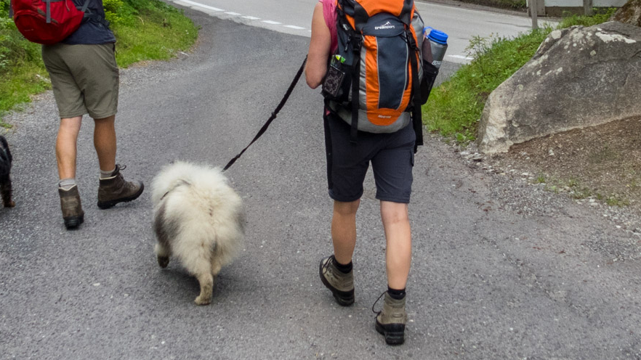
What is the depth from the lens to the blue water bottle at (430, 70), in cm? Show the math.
Edges: (443, 31), (422, 101)
True size parallel to the image plane ≈ 35.3 cm
Apparent size = √((443 − 422)² + (101 − 31)²) = 73 px
Focal length ≈ 780 px
Depth = focal length × true size / apparent size = 780 × 35.3 / 73 = 377.2 cm
